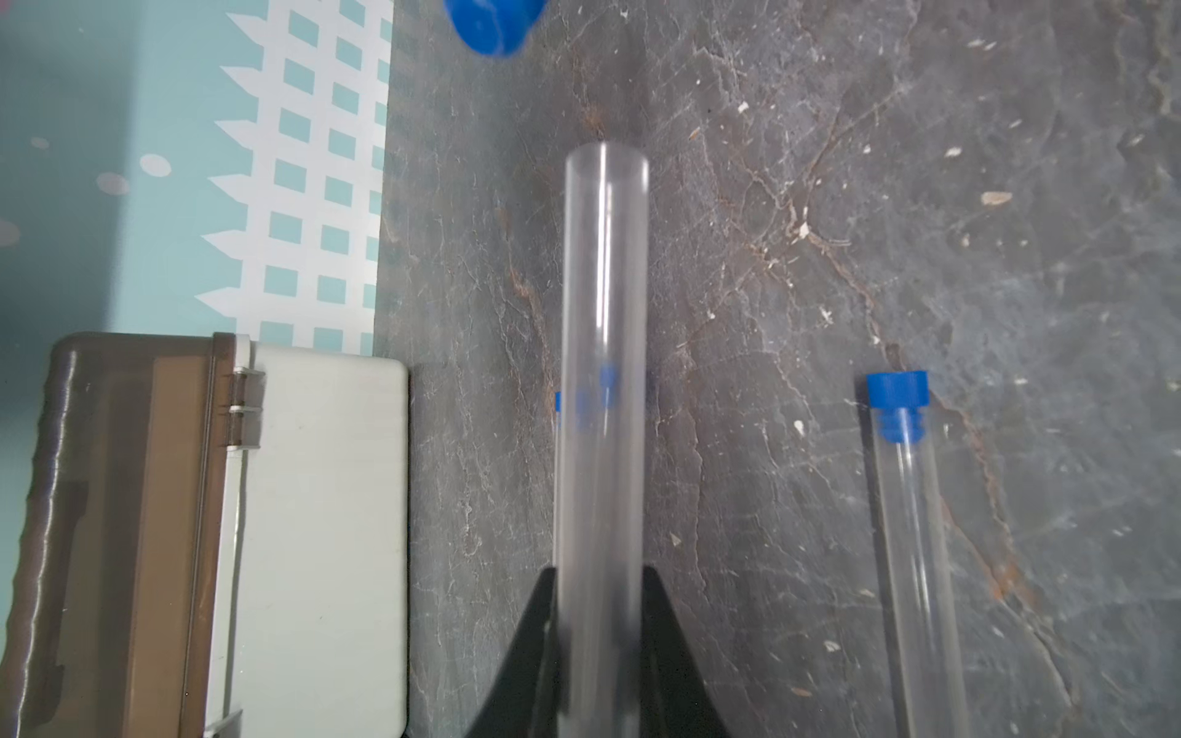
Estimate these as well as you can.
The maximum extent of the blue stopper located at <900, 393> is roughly 2.0 centimeters.
